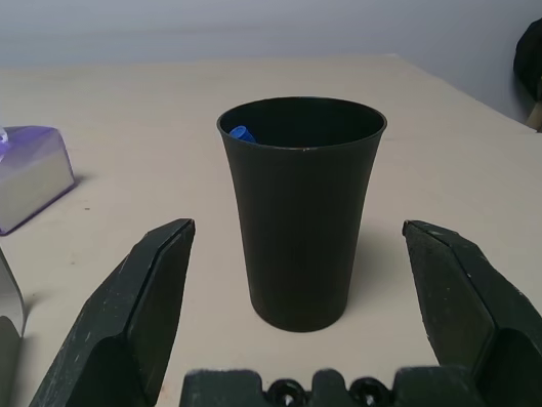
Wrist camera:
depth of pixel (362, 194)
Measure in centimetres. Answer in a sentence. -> The z-distance from the camera to pixel (362, 194) is 20.6 cm.
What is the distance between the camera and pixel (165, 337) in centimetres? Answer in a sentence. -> The distance between the lens and pixel (165, 337) is 9.8 cm.
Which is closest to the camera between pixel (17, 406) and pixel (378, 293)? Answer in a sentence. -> Of pixel (17, 406) and pixel (378, 293), the lower depth value goes to pixel (17, 406).
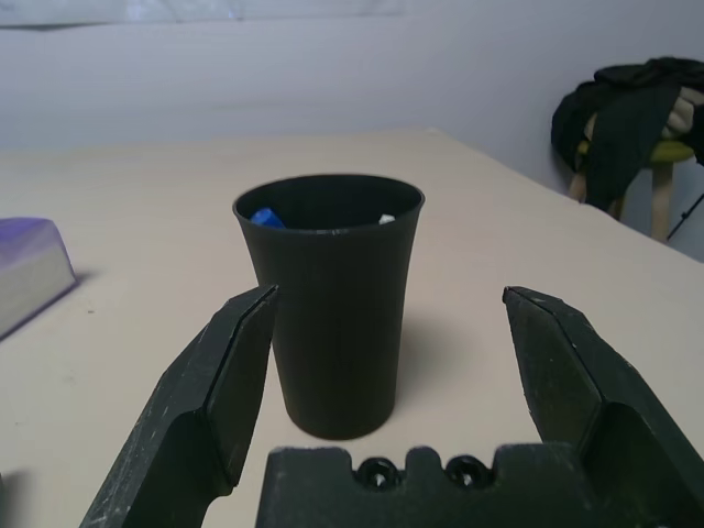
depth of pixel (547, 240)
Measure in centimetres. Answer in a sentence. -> The z-distance from the camera to pixel (547, 240) is 42.9 cm.
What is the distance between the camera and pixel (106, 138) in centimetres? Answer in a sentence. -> The distance between the lens and pixel (106, 138) is 126.8 cm.
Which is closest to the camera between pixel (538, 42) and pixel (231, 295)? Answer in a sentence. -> Of pixel (538, 42) and pixel (231, 295), the lower depth value goes to pixel (231, 295).
